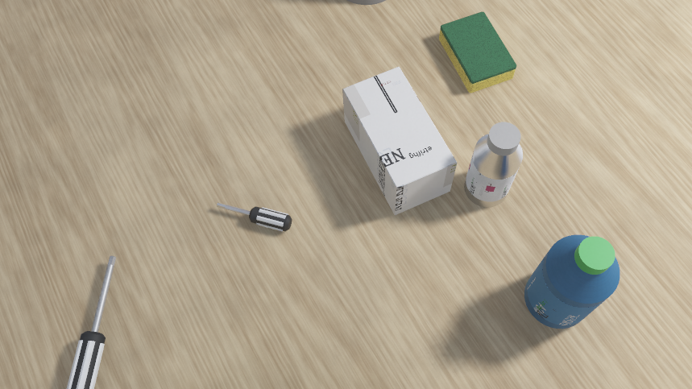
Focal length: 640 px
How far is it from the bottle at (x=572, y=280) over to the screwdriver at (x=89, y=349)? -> 46.0 cm.
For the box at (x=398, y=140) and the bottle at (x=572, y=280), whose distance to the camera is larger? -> The box.
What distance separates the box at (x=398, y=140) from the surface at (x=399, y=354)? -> 21.8 cm.
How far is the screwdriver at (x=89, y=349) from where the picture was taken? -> 62.9 cm.
